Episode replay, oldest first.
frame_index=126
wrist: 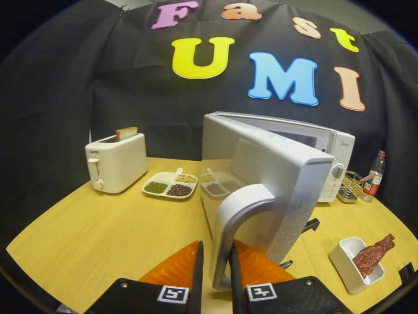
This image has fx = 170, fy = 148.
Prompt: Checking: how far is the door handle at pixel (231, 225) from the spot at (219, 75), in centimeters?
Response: 82.8 cm

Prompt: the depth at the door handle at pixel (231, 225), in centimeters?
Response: 10.6 cm

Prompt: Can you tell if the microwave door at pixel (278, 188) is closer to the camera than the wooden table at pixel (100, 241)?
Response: Yes

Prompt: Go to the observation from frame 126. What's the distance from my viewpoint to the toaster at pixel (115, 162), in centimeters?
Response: 43.4 cm

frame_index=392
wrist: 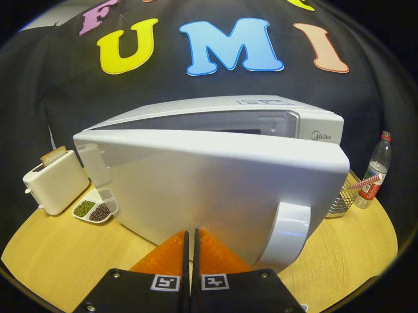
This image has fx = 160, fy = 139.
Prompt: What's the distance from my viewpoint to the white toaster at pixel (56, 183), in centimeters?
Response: 33.1 cm

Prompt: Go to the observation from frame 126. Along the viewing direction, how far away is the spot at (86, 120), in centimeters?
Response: 77.2 cm

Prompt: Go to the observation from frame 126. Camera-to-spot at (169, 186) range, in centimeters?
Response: 51.6 cm

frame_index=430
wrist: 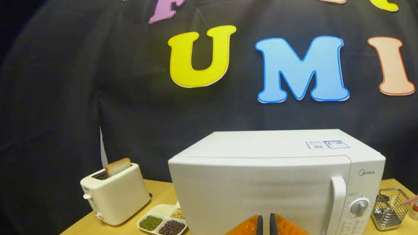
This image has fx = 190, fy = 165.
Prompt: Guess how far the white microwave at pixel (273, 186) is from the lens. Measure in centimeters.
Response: 27.8 cm

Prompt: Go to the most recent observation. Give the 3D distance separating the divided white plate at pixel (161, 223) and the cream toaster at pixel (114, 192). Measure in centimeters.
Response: 17.2 cm

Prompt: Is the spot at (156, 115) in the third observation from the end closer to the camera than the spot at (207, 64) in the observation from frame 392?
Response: No

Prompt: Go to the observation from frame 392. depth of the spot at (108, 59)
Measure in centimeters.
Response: 50.3 cm

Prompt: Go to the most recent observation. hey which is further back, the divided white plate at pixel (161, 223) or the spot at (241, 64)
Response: The spot at (241, 64)

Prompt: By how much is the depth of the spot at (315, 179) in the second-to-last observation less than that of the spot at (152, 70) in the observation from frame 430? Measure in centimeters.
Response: 78.8 cm

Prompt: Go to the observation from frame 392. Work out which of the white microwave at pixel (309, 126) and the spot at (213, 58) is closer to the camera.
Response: The white microwave at pixel (309, 126)

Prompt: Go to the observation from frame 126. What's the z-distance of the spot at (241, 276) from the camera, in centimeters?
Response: 7.5 cm

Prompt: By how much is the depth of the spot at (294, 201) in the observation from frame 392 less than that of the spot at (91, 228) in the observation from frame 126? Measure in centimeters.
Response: 20.0 cm

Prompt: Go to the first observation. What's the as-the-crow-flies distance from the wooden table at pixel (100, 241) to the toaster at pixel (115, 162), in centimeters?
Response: 25.1 cm

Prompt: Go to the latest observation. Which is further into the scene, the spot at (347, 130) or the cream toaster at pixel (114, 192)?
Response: The spot at (347, 130)

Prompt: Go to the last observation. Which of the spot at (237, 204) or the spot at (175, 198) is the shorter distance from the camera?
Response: The spot at (237, 204)

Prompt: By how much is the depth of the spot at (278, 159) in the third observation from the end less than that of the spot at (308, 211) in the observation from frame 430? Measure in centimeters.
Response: 15.2 cm

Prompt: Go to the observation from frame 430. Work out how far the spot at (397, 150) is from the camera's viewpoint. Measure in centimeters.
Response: 44.6 cm

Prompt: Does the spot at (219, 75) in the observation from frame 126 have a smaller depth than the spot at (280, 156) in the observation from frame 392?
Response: No

